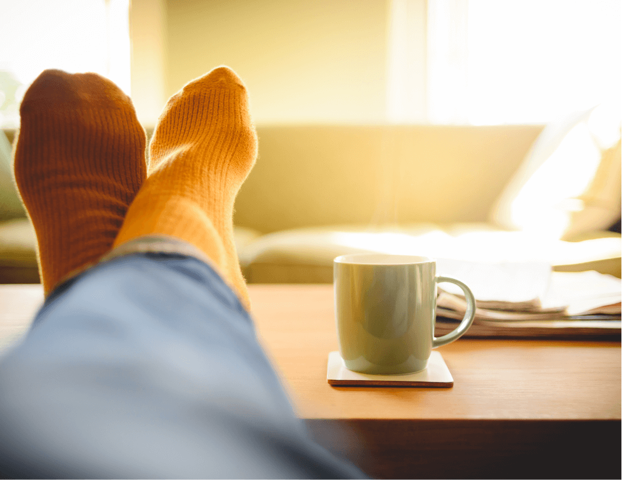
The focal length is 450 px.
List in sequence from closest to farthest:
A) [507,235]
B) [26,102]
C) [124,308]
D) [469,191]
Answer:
[124,308] → [26,102] → [507,235] → [469,191]

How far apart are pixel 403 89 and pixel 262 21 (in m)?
0.93

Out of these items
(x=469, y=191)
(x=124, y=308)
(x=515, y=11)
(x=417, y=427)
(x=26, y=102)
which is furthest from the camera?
(x=515, y=11)

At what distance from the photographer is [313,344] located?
46 centimetres

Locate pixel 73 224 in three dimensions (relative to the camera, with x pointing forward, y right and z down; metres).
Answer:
(0.49, -0.26, -0.02)

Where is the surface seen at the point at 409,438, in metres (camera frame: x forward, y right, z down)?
(0.31, 0.07, 0.14)

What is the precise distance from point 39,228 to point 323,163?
1.12 meters

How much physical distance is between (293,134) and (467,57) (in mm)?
1481

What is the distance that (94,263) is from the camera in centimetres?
26

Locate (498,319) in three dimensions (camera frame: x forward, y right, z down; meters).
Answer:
(0.48, 0.20, 0.09)

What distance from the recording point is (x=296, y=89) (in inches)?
107

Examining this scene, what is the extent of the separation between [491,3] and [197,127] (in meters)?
2.39

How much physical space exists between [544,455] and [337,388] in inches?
5.9

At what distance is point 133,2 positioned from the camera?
2621 millimetres

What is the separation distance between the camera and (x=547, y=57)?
7.10 feet

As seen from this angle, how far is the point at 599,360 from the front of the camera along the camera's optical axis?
418 mm

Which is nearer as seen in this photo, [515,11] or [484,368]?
[484,368]

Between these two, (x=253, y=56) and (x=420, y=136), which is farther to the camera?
(x=253, y=56)

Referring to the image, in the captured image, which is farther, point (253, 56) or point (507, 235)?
point (253, 56)

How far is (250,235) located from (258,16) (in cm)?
184

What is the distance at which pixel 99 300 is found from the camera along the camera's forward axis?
0.66 feet

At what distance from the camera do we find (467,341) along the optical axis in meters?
0.47

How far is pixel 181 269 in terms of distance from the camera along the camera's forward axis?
25 cm
